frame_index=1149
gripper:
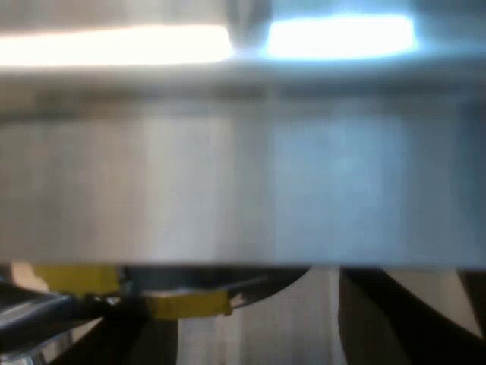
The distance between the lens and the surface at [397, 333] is 69 millimeters.
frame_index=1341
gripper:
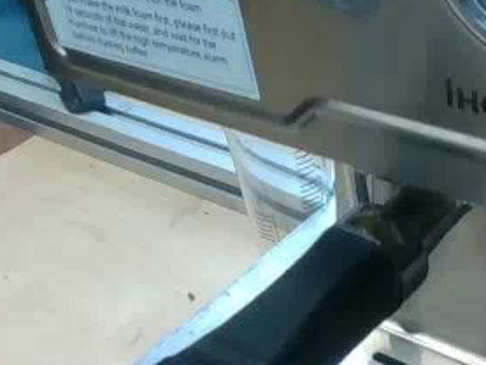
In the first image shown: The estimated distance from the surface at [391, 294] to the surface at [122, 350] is 45 millimeters.
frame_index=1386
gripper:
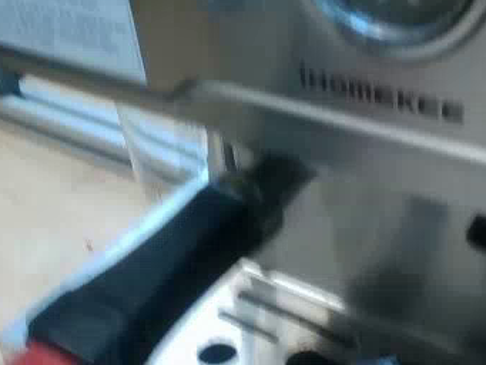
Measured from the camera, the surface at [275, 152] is 226 millimeters away.
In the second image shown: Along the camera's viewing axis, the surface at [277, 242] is 504 millimeters out.
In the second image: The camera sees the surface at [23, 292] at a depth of 598 millimeters.
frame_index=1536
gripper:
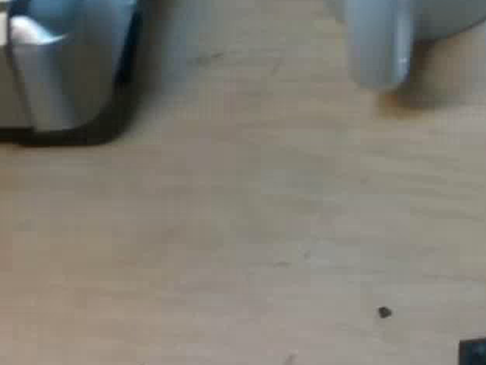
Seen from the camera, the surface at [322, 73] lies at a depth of 347 millimeters.
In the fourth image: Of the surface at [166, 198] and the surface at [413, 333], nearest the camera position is the surface at [413, 333].
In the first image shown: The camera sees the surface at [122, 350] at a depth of 69 millimeters.
